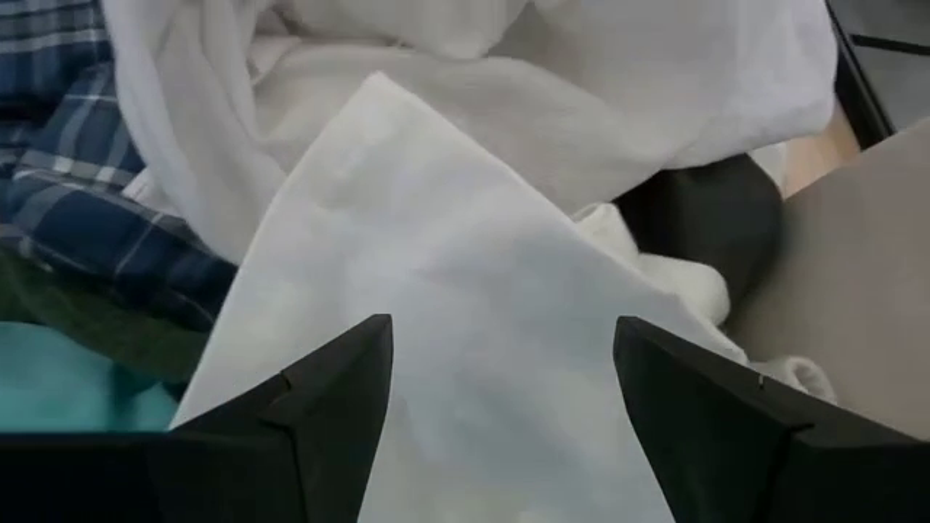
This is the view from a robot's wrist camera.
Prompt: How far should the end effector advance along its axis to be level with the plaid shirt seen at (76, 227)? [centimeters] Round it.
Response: 4 centimeters

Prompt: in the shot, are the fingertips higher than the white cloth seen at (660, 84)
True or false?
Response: False

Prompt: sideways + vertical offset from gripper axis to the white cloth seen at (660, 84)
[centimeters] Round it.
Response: 5 centimeters to the right and 6 centimeters up

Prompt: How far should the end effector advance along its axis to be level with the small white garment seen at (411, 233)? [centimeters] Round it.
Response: 3 centimeters

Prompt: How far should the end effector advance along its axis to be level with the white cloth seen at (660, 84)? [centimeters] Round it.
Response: 6 centimeters

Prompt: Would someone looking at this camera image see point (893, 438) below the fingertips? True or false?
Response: True

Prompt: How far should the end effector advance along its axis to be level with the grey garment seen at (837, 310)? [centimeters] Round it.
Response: 5 centimeters

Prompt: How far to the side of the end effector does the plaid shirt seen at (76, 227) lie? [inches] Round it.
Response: 5 inches to the left

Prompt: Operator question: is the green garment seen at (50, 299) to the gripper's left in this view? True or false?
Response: True

